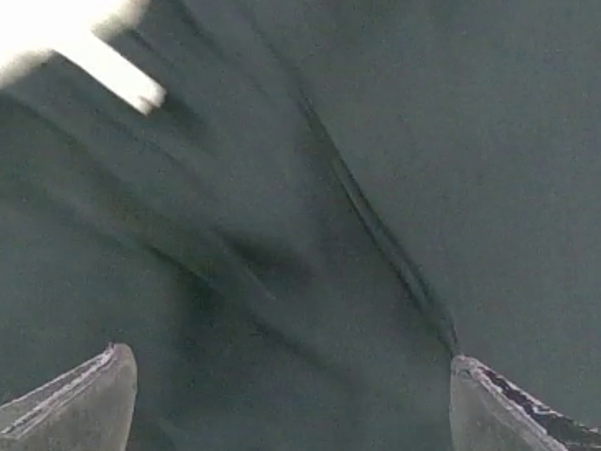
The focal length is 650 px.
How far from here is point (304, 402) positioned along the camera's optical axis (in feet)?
0.972

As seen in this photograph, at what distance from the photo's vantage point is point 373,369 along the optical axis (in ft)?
1.016

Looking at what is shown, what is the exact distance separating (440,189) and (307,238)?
2.96 inches

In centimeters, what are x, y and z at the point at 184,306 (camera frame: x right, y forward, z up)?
(-5.1, 28.5, -3.6)

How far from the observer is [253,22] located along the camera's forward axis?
31.2 centimetres

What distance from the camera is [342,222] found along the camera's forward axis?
31.3 cm

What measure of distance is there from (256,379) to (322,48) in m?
0.159

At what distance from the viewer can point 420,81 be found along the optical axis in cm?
33.1

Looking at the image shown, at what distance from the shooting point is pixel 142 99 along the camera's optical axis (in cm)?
28.9

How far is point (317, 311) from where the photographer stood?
0.305 metres

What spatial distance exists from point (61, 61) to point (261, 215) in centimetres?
10.7

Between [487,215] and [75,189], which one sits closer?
[75,189]

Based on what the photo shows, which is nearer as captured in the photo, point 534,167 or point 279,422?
point 279,422

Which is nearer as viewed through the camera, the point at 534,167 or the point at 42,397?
the point at 42,397

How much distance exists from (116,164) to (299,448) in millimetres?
151

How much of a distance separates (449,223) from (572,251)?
7.7 centimetres

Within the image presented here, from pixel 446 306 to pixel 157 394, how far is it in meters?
0.149

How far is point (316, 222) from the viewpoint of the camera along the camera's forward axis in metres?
0.309

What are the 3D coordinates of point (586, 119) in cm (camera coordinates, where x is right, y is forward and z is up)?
(15.8, 35.9, 5.8)

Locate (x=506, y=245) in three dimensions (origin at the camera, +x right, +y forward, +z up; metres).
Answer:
(0.108, 0.339, -0.011)

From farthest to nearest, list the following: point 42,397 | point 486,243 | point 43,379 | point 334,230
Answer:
1. point 486,243
2. point 334,230
3. point 43,379
4. point 42,397

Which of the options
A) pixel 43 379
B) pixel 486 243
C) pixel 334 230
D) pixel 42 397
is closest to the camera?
pixel 42 397

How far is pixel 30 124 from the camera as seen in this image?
10.73 inches
